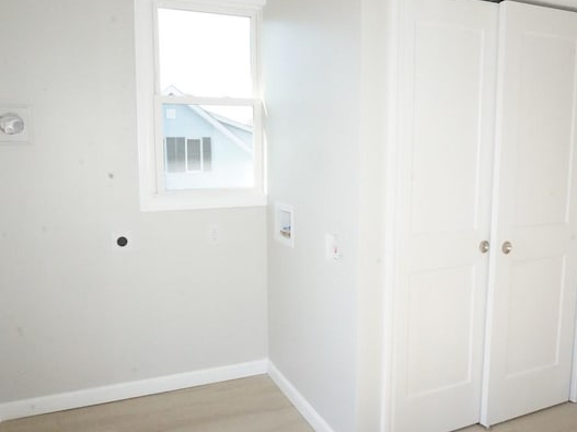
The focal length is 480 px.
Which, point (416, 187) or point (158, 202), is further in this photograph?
point (158, 202)

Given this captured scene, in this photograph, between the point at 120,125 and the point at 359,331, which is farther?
the point at 120,125

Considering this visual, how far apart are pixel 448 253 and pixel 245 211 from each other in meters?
1.27

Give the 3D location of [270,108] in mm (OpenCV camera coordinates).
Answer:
(-106, -648, 2900)

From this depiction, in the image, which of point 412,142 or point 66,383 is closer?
point 412,142

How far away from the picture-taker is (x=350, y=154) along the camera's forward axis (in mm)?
2098

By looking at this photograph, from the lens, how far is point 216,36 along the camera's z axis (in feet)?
9.49

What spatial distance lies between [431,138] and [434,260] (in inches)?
22.3

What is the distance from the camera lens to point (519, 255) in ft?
8.12

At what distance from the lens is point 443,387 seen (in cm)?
239

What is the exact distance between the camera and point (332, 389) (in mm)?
2367

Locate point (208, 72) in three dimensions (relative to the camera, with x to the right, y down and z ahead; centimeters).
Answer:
(-48, -87, 290)

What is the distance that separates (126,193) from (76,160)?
0.32 m

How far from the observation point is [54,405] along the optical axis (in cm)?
270

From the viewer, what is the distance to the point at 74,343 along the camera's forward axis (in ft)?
8.93

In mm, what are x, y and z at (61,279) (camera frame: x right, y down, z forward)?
(-1254, 351, 2649)

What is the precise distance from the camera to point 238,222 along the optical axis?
3005mm

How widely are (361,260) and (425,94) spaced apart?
788 mm

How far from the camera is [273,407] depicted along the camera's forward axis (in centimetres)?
276

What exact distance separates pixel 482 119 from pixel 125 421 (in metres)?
2.42

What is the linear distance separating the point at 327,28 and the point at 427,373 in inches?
66.9
